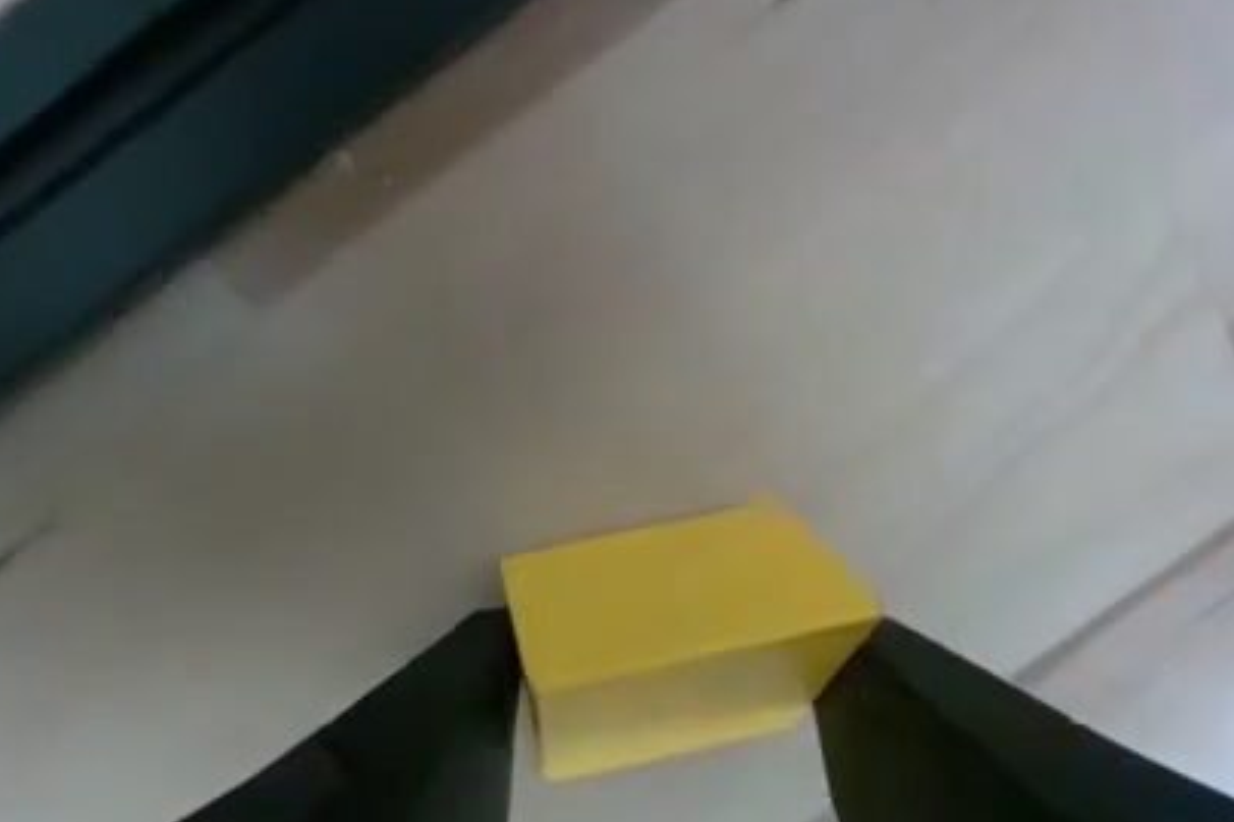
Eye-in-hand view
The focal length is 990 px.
Q: the yellow block, width
Report lengths in inches. Tell me briefly.
A: 0.9 inches
Q: Estimate the physical length of the yellow block from the picture. Report lengths in inches. Tell me briefly.
A: Approximately 1.3 inches.
